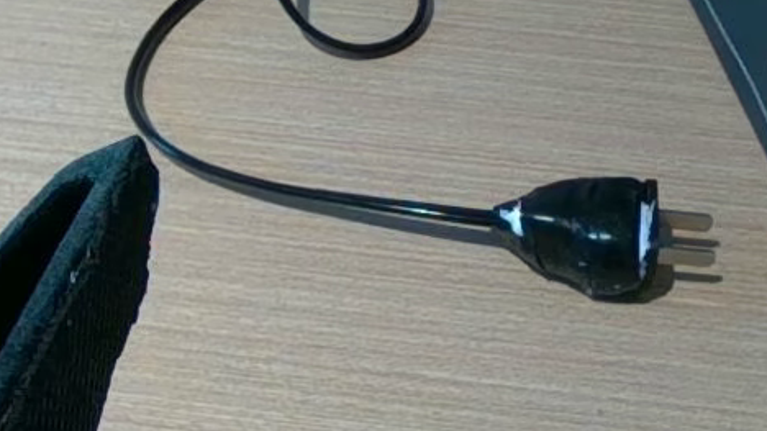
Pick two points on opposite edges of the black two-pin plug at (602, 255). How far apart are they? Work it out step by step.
Physical span ≈ 3.4 cm
Edge pixels: (602, 177), (602, 299)
Apparent span = 299 − 177 = 122 px
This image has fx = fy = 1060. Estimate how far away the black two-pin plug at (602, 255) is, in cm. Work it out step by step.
Depth = focal length × physical span / apparent span = 1060 × 3.4 / 122 = 29.5 cm
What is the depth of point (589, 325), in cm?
29.2
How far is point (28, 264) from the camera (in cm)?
9.5
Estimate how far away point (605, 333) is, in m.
0.290
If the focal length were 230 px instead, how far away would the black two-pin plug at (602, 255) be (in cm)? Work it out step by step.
Depth = focal length × physical span / apparent span = 230 × 3.4 / 122 = 6.4 cm
